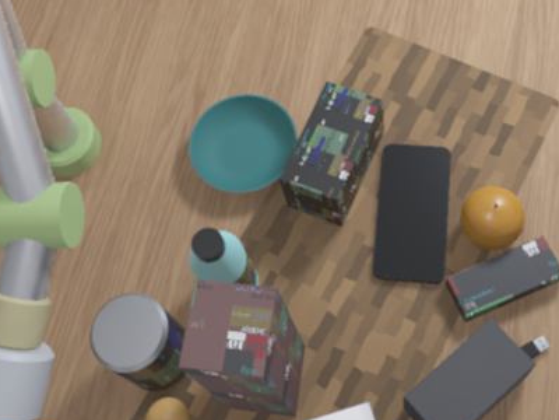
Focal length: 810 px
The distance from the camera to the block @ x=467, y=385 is 73 centimetres.
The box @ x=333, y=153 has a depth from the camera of 83 centimetres.
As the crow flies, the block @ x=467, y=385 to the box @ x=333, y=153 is 26 centimetres.
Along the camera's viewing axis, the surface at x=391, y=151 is 89 centimetres out.
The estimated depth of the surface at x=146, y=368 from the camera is 75 centimetres.
